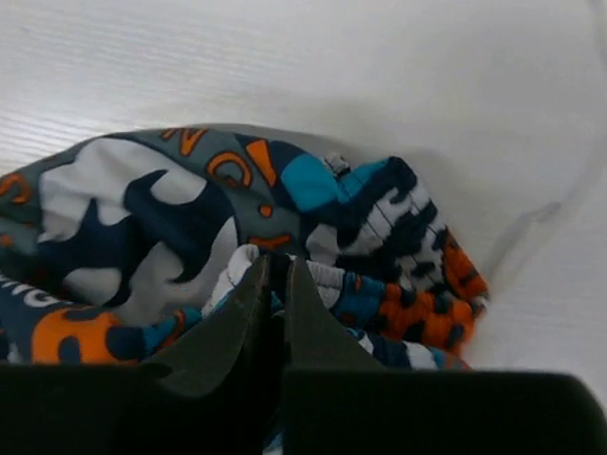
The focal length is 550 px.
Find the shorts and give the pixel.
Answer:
(167,230)

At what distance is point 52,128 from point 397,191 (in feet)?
0.528

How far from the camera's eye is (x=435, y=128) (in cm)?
24.7

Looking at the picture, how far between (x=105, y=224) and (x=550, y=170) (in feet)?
0.646

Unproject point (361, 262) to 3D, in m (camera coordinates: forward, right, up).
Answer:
(0.223, 0.023, -0.014)

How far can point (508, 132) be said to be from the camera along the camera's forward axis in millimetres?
247

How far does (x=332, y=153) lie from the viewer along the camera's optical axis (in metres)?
0.225

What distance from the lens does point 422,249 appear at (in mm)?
226

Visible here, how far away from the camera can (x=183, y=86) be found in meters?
0.245

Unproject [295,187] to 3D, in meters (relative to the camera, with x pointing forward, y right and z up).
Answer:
(0.215, -0.004, 0.016)

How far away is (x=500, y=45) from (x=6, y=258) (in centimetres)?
22.8

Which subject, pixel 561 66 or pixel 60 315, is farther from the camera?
pixel 561 66

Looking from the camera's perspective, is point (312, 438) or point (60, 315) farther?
point (60, 315)

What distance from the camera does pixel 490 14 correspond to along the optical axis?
9.42 inches

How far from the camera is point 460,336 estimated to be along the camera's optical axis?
0.743ft

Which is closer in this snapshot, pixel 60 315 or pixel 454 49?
pixel 60 315

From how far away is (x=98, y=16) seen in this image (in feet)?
0.788

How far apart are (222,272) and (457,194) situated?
11.5cm
